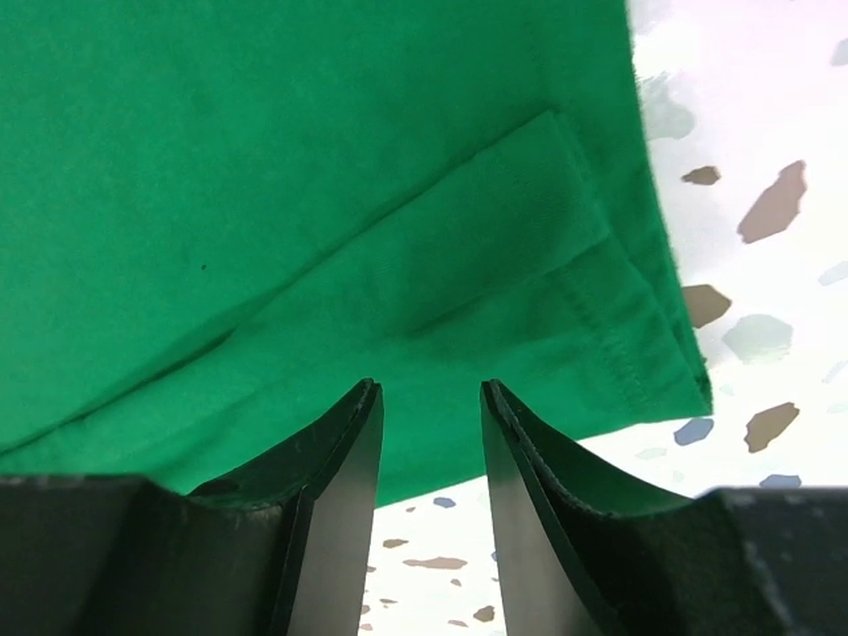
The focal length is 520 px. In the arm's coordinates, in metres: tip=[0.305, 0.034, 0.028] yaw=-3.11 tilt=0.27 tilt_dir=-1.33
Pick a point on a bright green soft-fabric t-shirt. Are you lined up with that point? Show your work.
Bright green soft-fabric t-shirt: pixel (272, 204)
Spot straight below the gripper: (433, 354)
Offset right in the picture ≈ -0.043 m
Offset up in the picture ≈ 0.047 m
Picture right, in the arm's axes = (cos(yaw), sin(yaw)) = (cos(-3.11), sin(-3.11)) = (-1.000, -0.032)
Picture up, in the arm's axes = (-sin(yaw), cos(yaw)) = (0.032, -1.000)
Move = offset right × picture right + offset up × picture up = -0.043 × (-1.000, -0.032) + 0.047 × (0.032, -1.000) = (0.045, -0.046) m
New position = tip + move = (0.305, 0.034) + (0.045, -0.046) = (0.350, -0.012) m
Length of the move = √(0.045² + (-0.046)²) = 0.064 m
Lined up (within 0.02 m)? 0.064 ≥ 0.02, so no
